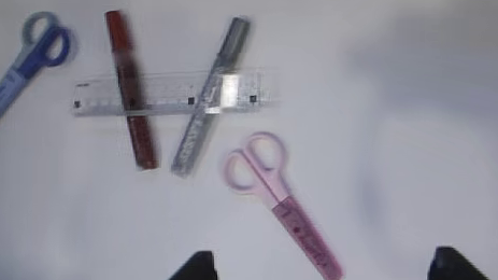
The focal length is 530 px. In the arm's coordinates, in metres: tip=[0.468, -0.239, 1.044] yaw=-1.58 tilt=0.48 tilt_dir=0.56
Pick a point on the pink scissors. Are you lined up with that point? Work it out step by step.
Pink scissors: at (281, 204)
Spot straight below the gripper: (412, 179)
Error right in the picture ≈ -0.096 m
Error up in the picture ≈ -0.019 m
Picture right, in the arm's axes = (cos(yaw), sin(yaw)) = (cos(-1.58), sin(-1.58)) = (-0.009, -1.000)
Picture up, in the arm's axes = (-sin(yaw), cos(yaw)) = (1.000, -0.009)
Move = error right × picture right + error up × picture up = -0.096 × (-0.009, -1.000) + (-0.019) × (1.000, -0.009) = (-0.018, 0.096) m
Goal = tip + move = (0.468, -0.239) + (-0.018, 0.096) = (0.450, -0.143) m
Distance to move = √((-0.018)² + 0.096²) = 0.098 m
Lined up (within 0.02 m)? 0.098 ≥ 0.02, so no
